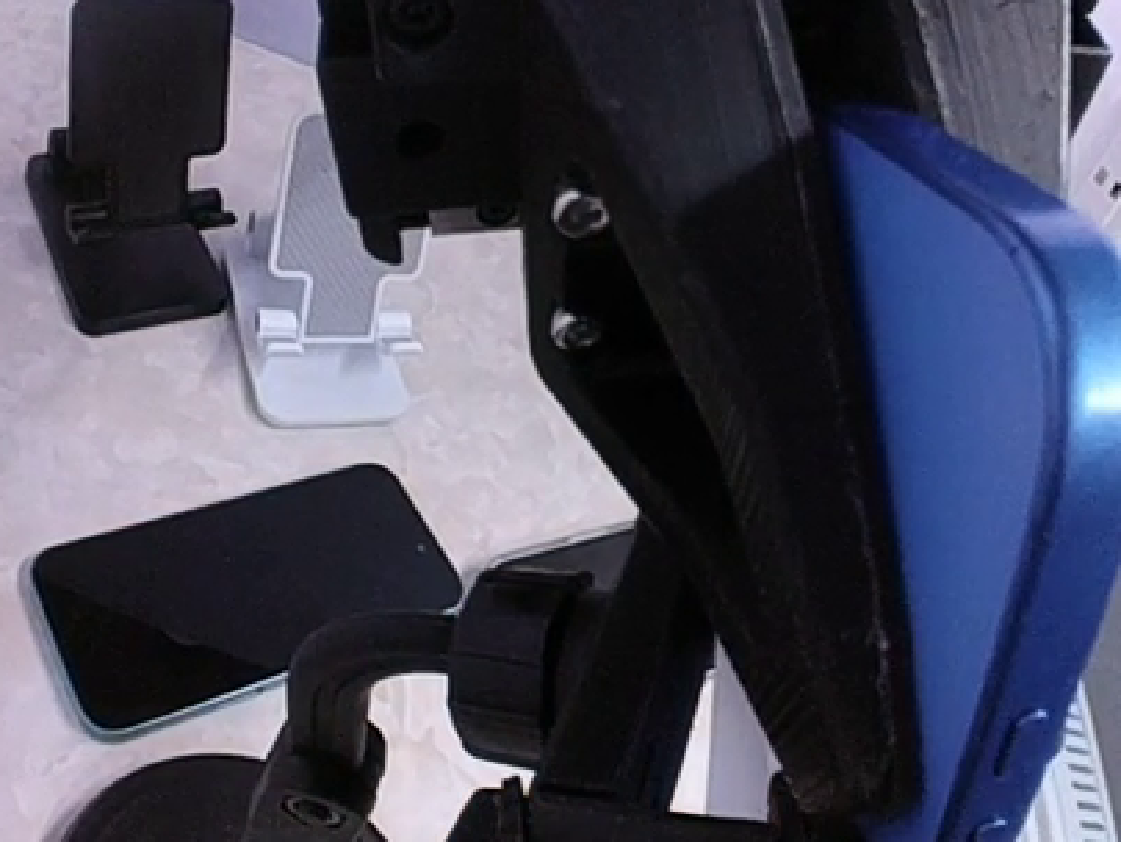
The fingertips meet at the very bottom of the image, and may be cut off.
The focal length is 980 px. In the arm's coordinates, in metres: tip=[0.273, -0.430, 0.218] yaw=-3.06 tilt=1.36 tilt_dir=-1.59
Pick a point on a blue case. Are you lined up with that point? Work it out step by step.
Blue case: pixel (1011, 355)
Going straight down, the gripper lands at: (648, 829)
Offset right in the image ≈ -0.008 m, after correcting for the viewing angle (in raw pixels, the point is right of the landing spot)
Offset up in the image ≈ 0.001 m
Image right, in the arm's axes = (cos(yaw), sin(yaw)) = (cos(-3.06), sin(-3.06)) = (-0.997, -0.082)
Image up, in the arm's axes = (-sin(yaw), cos(yaw)) = (0.082, -0.997)
Move = offset right × image right + offset up × image up = -0.008 × (-0.997, -0.082) + 0.001 × (0.082, -0.997) = (0.008, 0.000) m
Target = tip + move = (0.273, -0.430) + (0.008, 0.000) = (0.281, -0.430) m
Length of the move = √(0.008² + 0.000²) = 0.008 m
Lined up (within 0.02 m)? 0.008 < 0.02, so yes
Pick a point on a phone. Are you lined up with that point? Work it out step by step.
Phone: pixel (170, 619)
Going straight down, the gripper lands at: (648, 829)
Offset right in the image ≈ -0.077 m
Offset up in the image ≈ 0.127 m
Image right, in the arm's axes = (cos(yaw), sin(yaw)) = (cos(-3.06), sin(-3.06)) = (-0.997, -0.082)
Image up, in the arm's axes = (-sin(yaw), cos(yaw)) = (0.082, -0.997)
Move = offset right × image right + offset up × image up = -0.077 × (-0.997, -0.082) + 0.127 × (0.082, -0.997) = (0.087, -0.120) m
Target = tip + move = (0.273, -0.430) + (0.087, -0.120) = (0.360, -0.550) m
Length of the move = √(0.087² + (-0.120)²) = 0.148 m
Lined up (within 0.02 m)? 0.148 ≥ 0.02, so no
